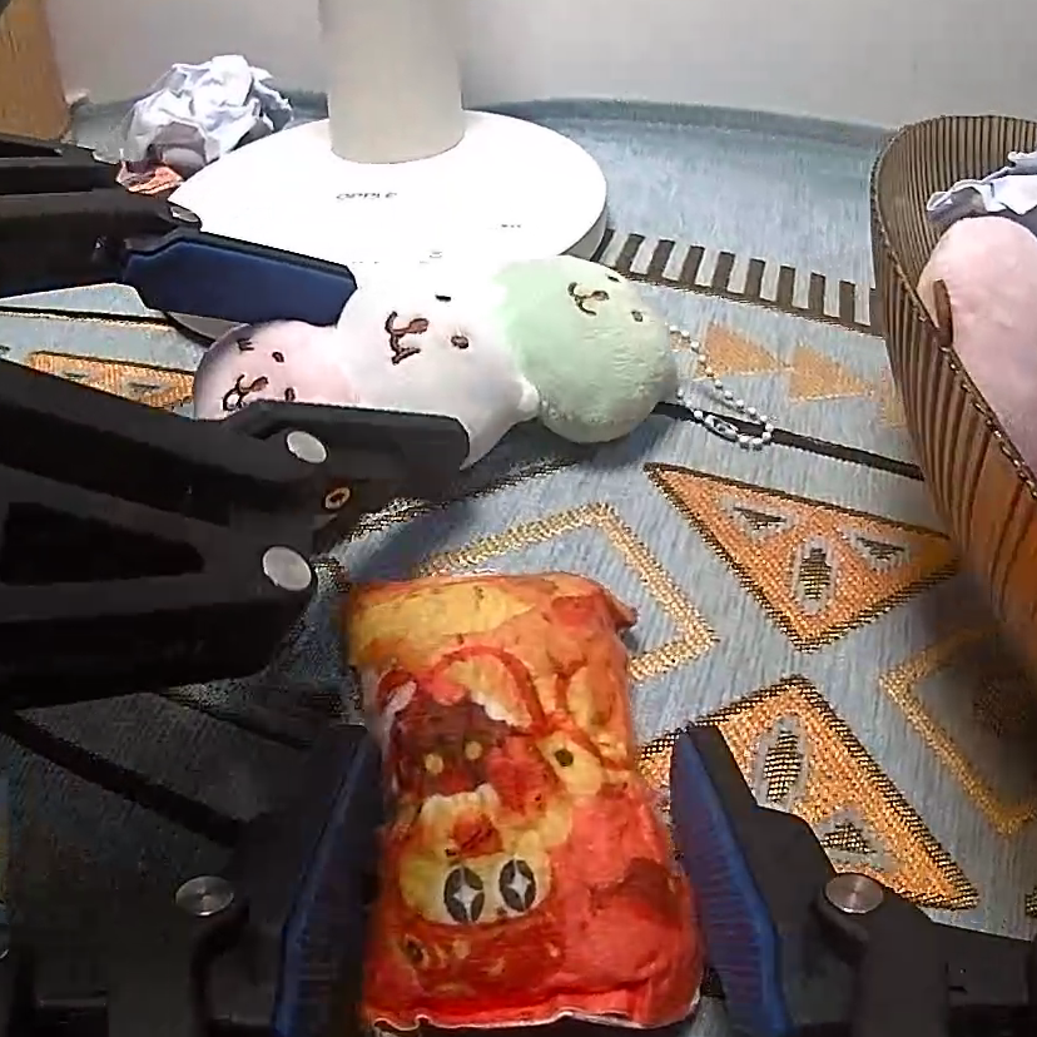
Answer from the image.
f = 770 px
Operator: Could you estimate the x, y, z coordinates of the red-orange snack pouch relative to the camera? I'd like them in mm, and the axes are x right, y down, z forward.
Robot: 0, 34, 107
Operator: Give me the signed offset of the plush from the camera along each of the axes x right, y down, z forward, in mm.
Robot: -13, -41, 163
